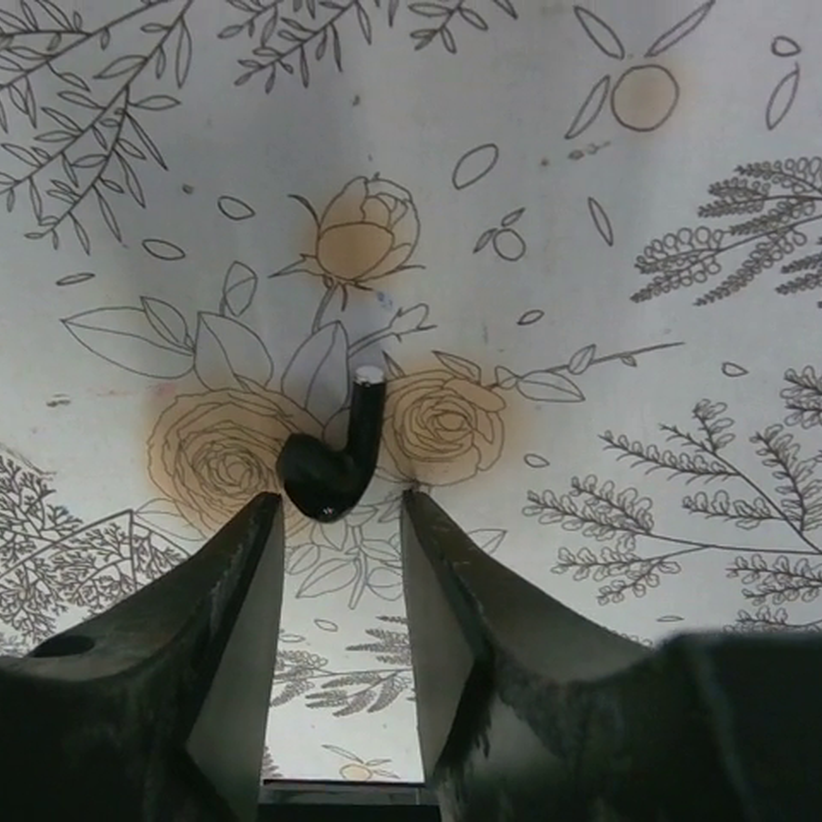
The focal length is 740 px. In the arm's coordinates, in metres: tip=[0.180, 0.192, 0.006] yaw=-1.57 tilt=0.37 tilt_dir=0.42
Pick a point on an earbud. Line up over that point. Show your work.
Earbud: at (326, 475)
Spot straight below the gripper: (342, 510)
Offset right in the picture ≈ -0.004 m
Offset up in the picture ≈ 0.008 m
Picture right, in the arm's axes = (cos(yaw), sin(yaw)) = (cos(-1.57), sin(-1.57)) = (0.001, -1.000)
Picture up, in the arm's axes = (-sin(yaw), cos(yaw)) = (1.000, 0.001)
Move = offset right × picture right + offset up × picture up = -0.004 × (0.001, -1.000) + 0.008 × (1.000, 0.001) = (0.008, 0.004) m
Goal = tip + move = (0.180, 0.192) + (0.008, 0.004) = (0.188, 0.196) m
Distance to move = √(0.008² + 0.004²) = 0.009 m
Lined up before the move (within 0.02 m)? 0.009 < 0.02, so yes
